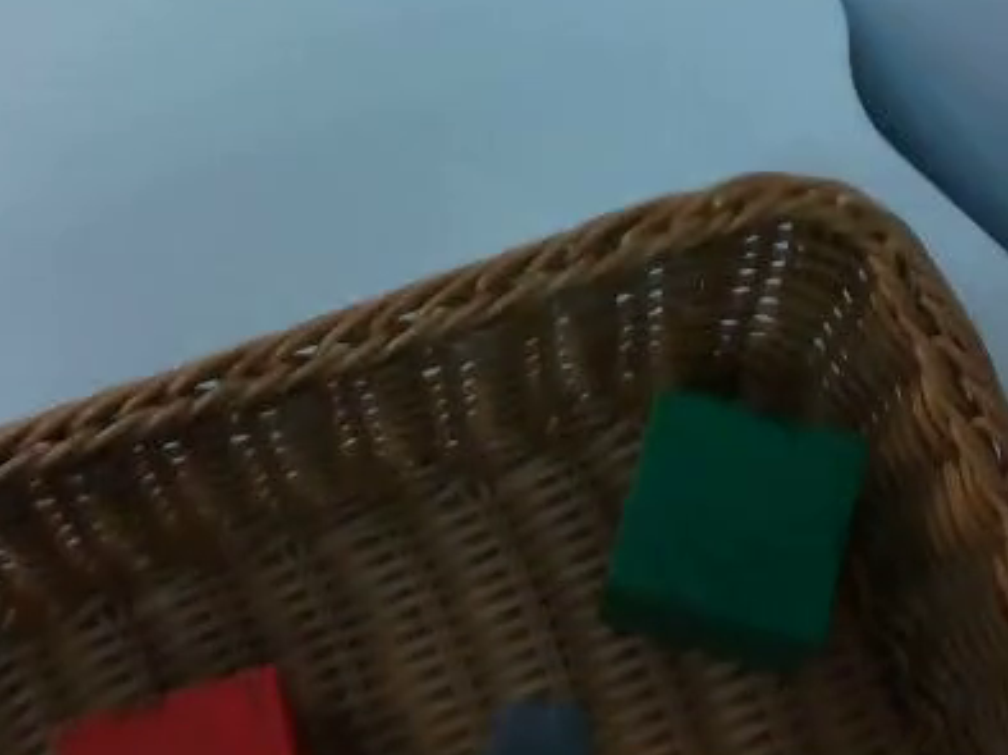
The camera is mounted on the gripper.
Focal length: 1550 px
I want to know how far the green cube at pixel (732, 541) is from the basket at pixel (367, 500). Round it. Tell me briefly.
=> Best guess: 10 cm.
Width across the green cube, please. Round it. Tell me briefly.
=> roughly 5 cm
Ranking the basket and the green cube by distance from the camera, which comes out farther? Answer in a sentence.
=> The more distant is the basket.
